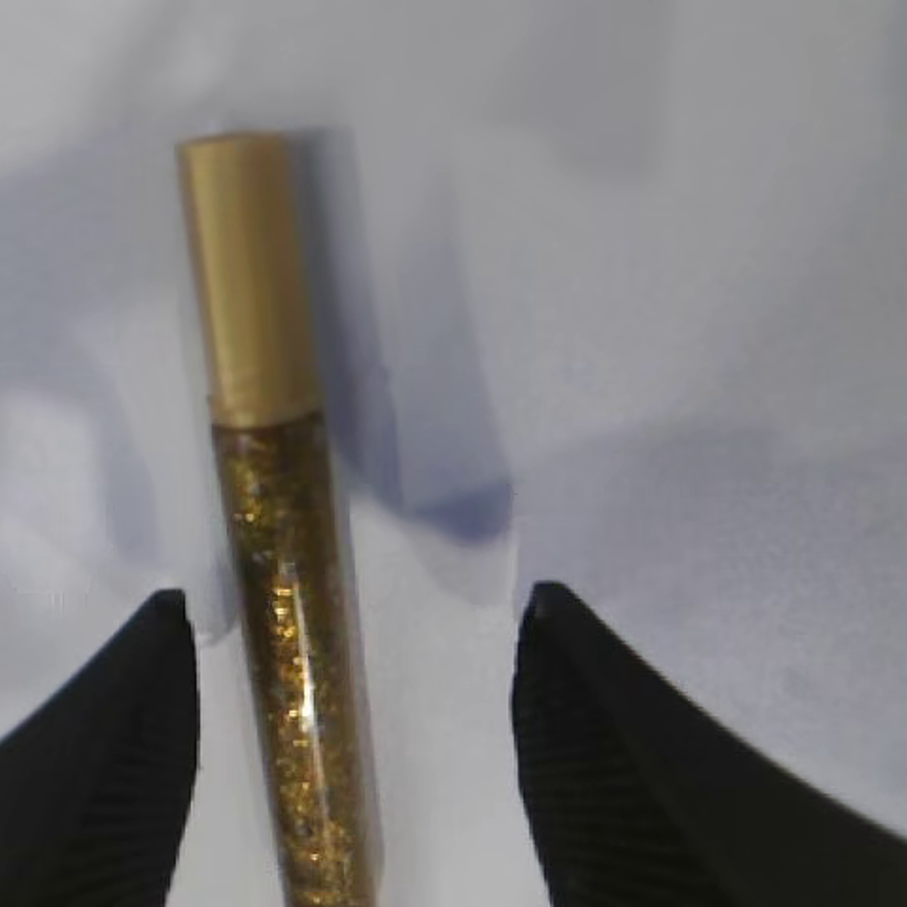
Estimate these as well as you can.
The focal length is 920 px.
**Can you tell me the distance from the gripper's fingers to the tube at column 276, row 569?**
1.3 centimeters

